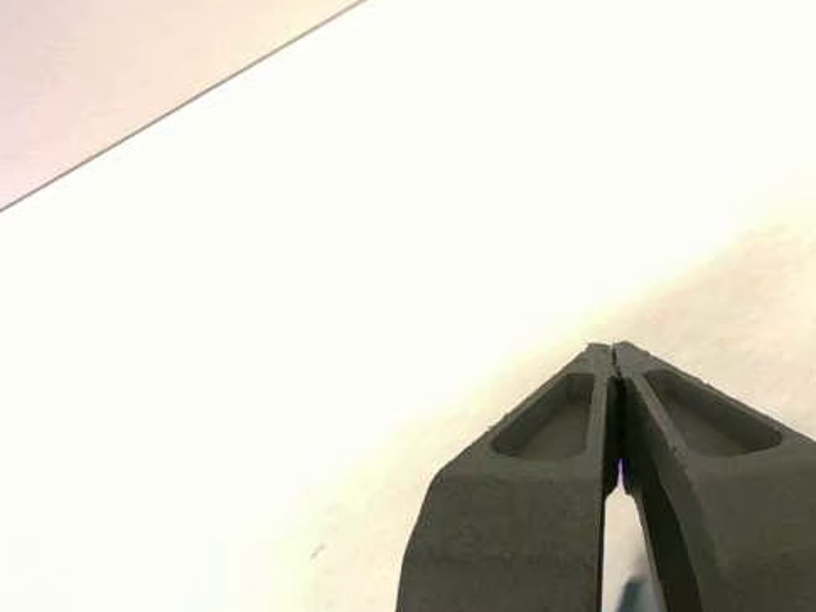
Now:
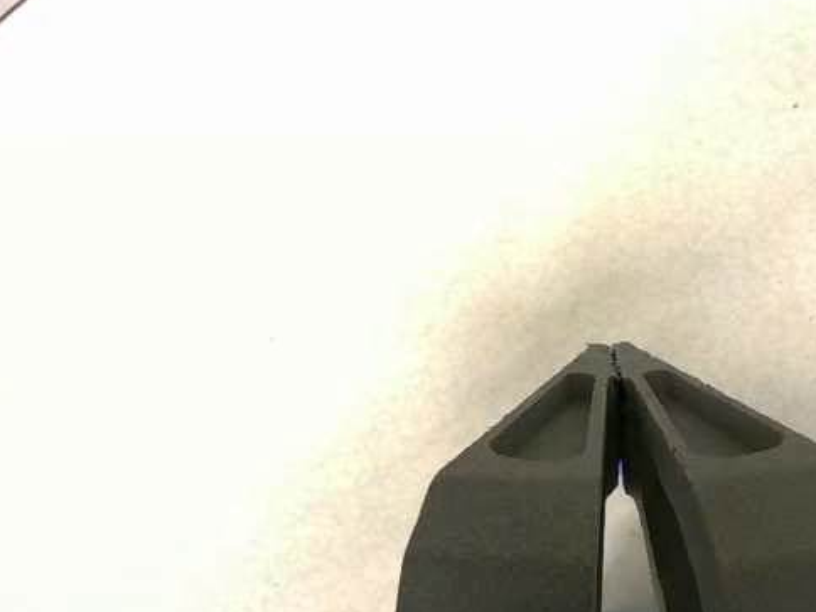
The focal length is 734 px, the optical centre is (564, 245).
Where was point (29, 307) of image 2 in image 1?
[237, 280]
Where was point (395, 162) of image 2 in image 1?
[538, 210]
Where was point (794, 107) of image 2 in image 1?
out of view
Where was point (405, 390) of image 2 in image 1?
[525, 375]
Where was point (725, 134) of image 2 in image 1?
[781, 221]
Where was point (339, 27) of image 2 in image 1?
[509, 109]
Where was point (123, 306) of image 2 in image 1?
[313, 288]
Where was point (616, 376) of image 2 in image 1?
on the gripper
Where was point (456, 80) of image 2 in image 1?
[590, 158]
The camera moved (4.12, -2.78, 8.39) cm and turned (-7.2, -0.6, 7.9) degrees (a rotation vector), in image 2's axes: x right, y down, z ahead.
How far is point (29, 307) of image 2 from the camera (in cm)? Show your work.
In image 1: (237, 280)
Lens distortion: small
Corrected for the turn = (237, 280) rotated by (7.2, 0.6, -7.9) degrees = (248, 232)
Parallax in x = 248 - 29 = 219 px
Pixels from centre = 248 - 564 = -316 px
Depth = (focal length * move right - pixels from centre * move ahead) / parallax = (734 * 4.12 - (-316) * 8.39) / 219 = (3024.08 - (-2651.24)) / 219 = 5675.32 / 219 = 25.9 cm
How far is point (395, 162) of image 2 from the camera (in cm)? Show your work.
In image 1: (538, 210)
Lens distortion: small
Corrected for the turn = (538, 210) rotated by (7.2, 0.6, -7.9) degrees = (534, 120)
Parallax in x = 534 - 395 = 139 px
Pixels from centre = 534 - 564 = -30 px
Depth = (focal length * move right - pixels from centre * move ahead) / parallax = (734 * 4.12 - (-30) * 8.39) / 139 = (3024.08 - (-251.7)) / 139 = 3275.78 / 139 = 23.6 cm
